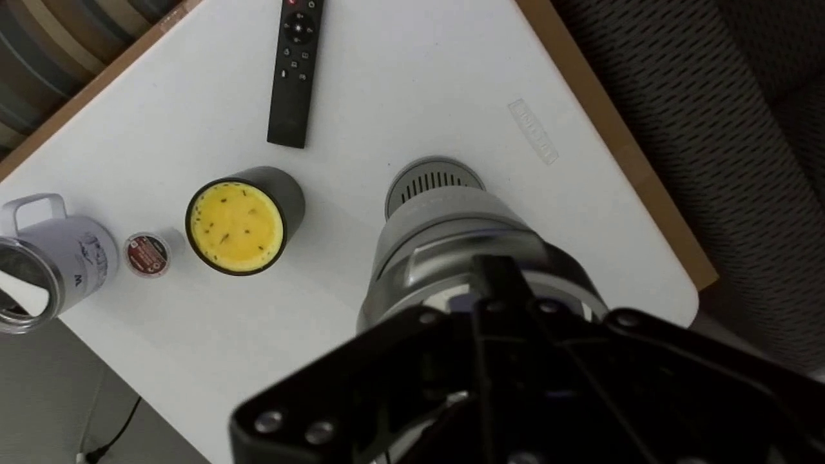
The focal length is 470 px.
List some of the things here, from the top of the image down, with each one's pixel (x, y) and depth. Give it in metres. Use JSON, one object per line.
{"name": "black remote control", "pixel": [299, 26], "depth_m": 0.457}
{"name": "gray sofa", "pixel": [725, 99], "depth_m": 0.538}
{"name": "small round container", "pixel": [150, 255], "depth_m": 0.487}
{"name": "white travel mug", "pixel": [48, 267], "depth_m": 0.432}

